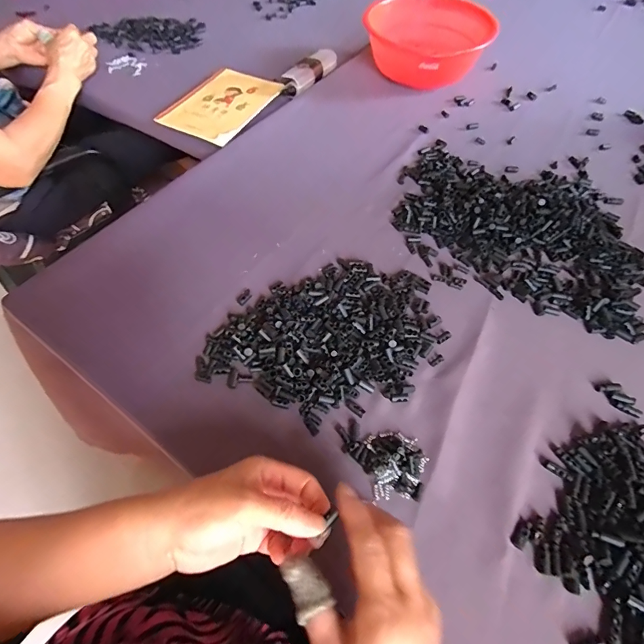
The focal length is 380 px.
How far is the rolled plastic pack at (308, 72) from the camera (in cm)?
74.8
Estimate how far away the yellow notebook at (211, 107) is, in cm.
70.8
